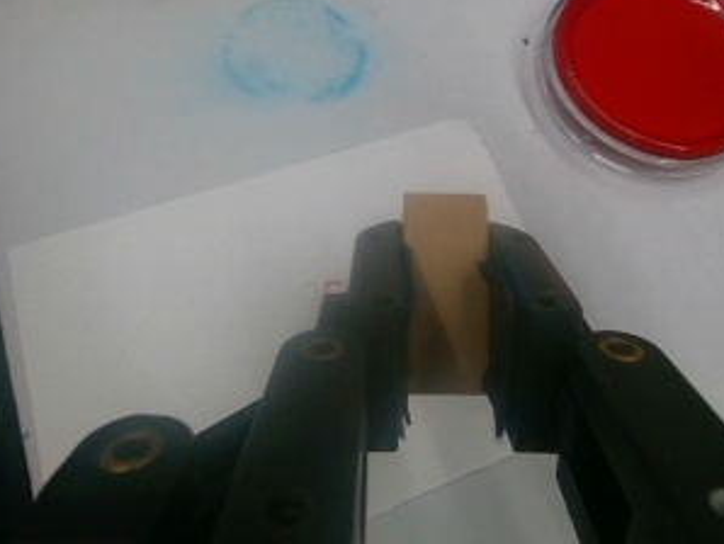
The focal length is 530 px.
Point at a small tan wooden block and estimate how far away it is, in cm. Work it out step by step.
Pixel: (443, 217)
Edge pixels: (445, 195), (445, 392)
Span in pixels = 392 − 195 = 197 px
Physical span ≈ 3.5 cm
Depth = focal length × physical span ÷ span in pixels = 530 × 3.5 ÷ 197 = 9.4 cm
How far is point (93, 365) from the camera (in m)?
0.143
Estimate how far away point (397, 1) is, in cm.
19.3
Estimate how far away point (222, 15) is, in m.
0.184
